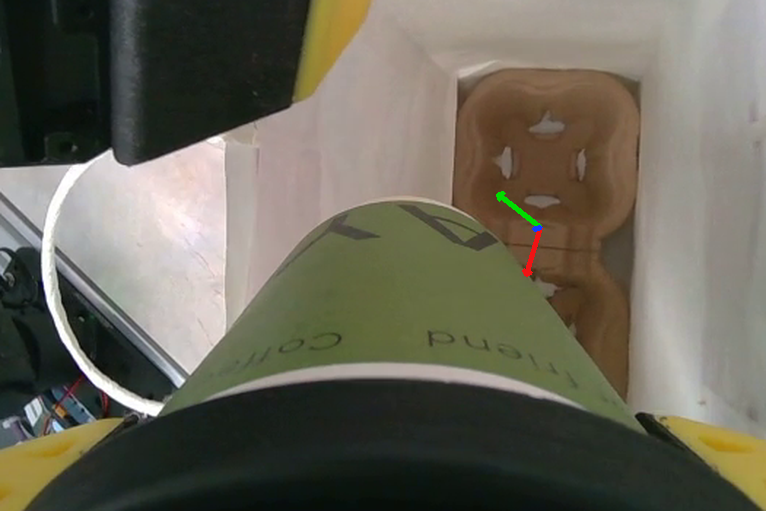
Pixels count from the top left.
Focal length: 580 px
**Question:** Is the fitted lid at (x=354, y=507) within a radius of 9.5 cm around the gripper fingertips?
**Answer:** Yes

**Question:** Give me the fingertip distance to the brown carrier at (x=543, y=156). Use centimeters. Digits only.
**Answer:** 28.4

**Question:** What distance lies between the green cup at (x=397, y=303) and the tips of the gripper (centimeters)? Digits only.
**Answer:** 2.8

